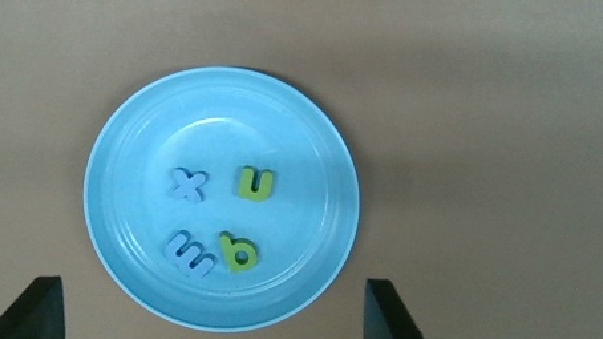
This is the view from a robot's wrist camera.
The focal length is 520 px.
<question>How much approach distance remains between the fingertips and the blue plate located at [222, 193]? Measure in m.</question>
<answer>Approximately 0.226 m.</answer>
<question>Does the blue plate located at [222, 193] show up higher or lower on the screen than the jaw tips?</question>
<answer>Higher.</answer>
